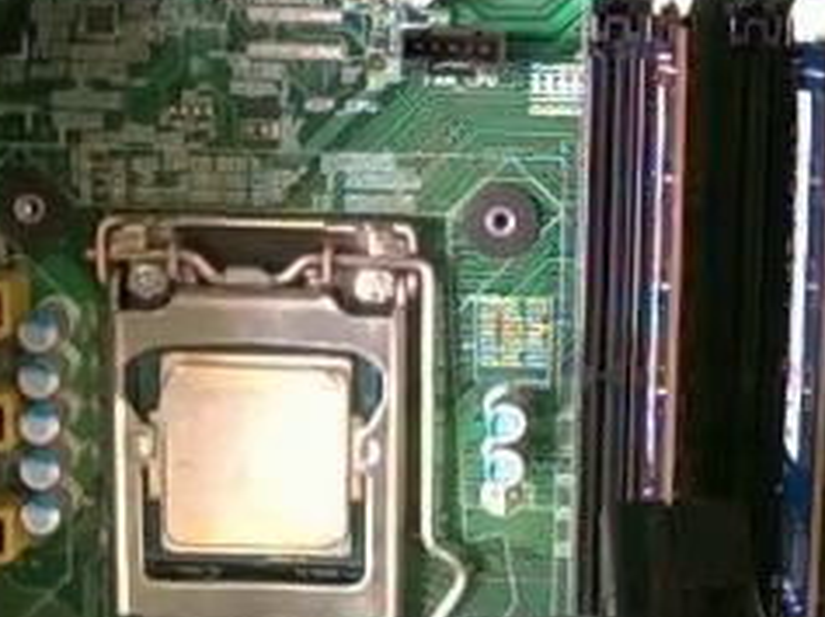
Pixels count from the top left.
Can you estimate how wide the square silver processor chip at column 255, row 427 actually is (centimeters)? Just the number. 3.1
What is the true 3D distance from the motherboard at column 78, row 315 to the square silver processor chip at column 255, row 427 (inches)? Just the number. 1.3
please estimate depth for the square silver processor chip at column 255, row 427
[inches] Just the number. 8.5
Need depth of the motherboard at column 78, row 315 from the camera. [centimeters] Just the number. 21.9
